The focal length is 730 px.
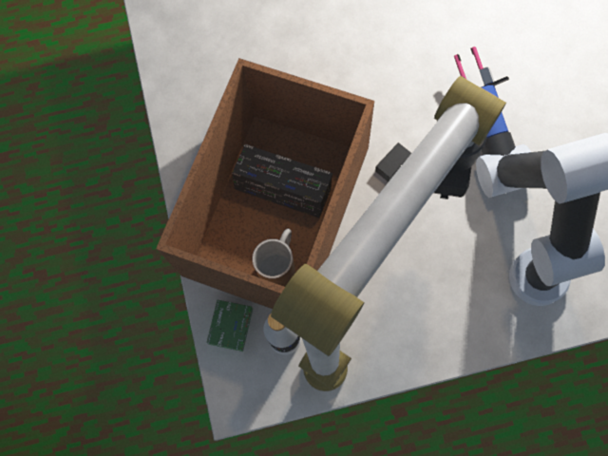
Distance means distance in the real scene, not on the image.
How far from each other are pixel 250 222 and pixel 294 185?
0.130 m

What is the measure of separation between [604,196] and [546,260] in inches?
13.26

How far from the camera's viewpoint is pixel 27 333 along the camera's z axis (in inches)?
83.87

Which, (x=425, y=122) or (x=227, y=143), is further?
(x=425, y=122)

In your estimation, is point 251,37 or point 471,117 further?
point 251,37

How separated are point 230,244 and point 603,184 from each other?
0.708 meters

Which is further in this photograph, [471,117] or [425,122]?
[425,122]

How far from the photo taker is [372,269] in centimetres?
74.2

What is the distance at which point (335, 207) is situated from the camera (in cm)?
124.3

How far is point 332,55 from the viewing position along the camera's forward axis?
1.559 m

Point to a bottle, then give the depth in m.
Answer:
[280, 337], 1.228 m

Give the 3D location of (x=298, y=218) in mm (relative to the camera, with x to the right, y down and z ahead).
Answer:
(-10, -18, 1456)

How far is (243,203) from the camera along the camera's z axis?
1469 mm

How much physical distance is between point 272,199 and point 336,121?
0.657ft

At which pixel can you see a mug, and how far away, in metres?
[275,259], 1.430 metres

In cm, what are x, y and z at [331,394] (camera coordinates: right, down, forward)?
(5.1, 31.3, 136.1)

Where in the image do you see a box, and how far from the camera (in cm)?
[230, 325], 137.6 cm

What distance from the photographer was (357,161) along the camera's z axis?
1.350 metres

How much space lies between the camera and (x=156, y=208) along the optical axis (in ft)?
7.298

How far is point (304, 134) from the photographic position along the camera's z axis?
150.7cm
